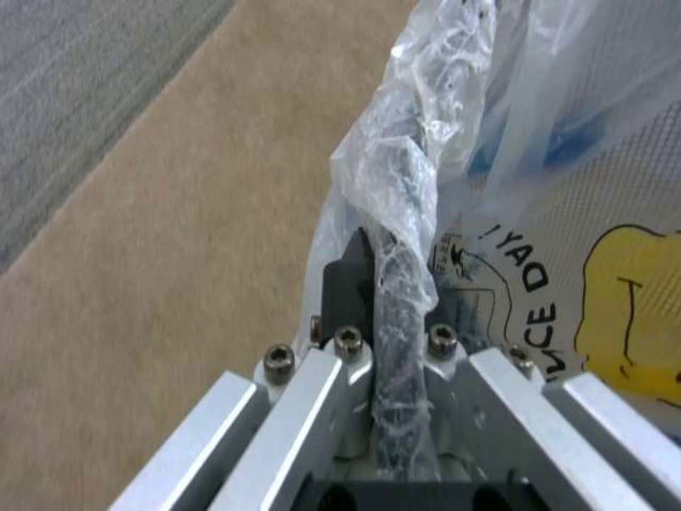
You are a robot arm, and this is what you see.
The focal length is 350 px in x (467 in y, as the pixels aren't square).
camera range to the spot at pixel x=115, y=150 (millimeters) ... 523
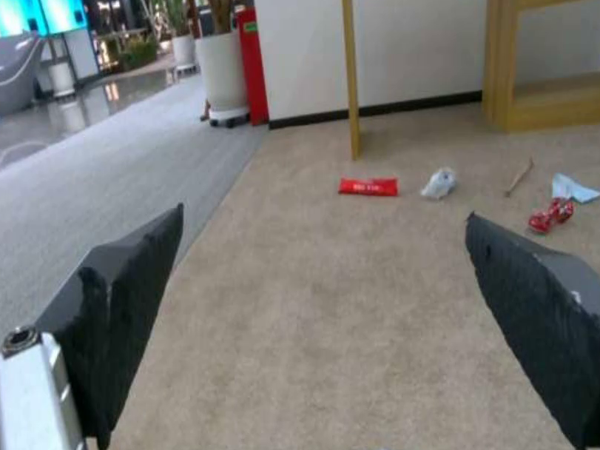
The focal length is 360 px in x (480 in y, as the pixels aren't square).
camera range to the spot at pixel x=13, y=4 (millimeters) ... 5705
